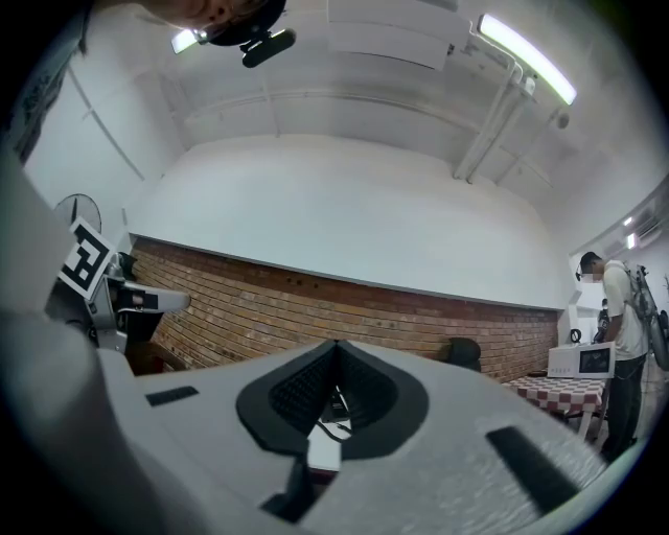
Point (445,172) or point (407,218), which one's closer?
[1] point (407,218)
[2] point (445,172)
1
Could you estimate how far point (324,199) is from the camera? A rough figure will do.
4 feet.
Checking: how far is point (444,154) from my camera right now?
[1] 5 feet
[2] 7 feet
1
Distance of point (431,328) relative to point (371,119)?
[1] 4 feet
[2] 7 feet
2
